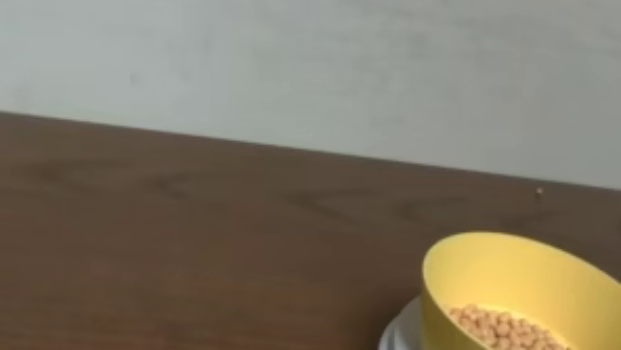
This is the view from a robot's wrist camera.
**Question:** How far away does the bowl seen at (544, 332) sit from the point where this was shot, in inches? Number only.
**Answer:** 14.4

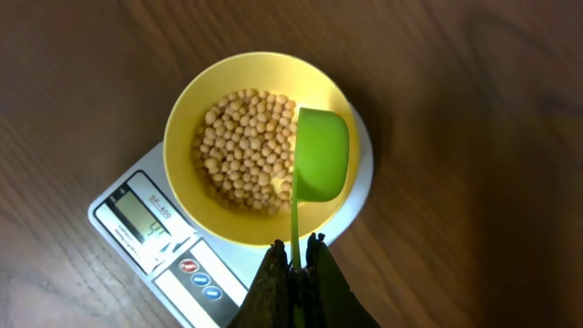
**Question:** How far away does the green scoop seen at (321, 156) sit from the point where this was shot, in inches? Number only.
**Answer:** 4.9

